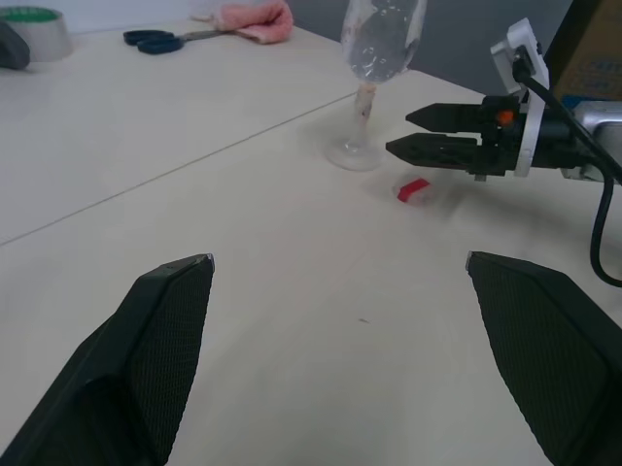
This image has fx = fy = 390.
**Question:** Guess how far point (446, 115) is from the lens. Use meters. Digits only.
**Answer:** 0.351

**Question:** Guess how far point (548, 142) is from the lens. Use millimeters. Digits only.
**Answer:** 288

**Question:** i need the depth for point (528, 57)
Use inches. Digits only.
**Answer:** 10.7

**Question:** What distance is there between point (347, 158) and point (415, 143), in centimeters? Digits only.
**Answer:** 8.7

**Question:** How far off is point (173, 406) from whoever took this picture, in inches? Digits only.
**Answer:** 2.9

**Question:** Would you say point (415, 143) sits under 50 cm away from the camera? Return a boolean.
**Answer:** true

